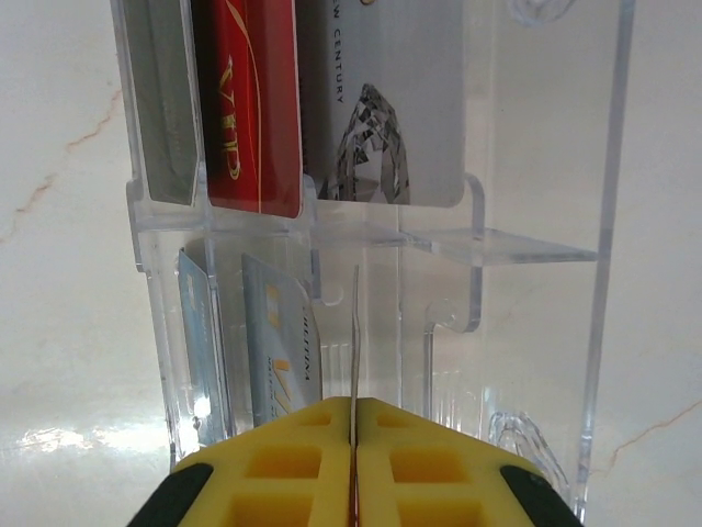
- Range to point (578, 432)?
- about 0.197 m
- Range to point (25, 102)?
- about 0.138 m
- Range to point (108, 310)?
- about 0.155 m
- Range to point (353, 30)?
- about 0.084 m
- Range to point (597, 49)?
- about 0.160 m
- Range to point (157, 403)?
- about 0.166 m
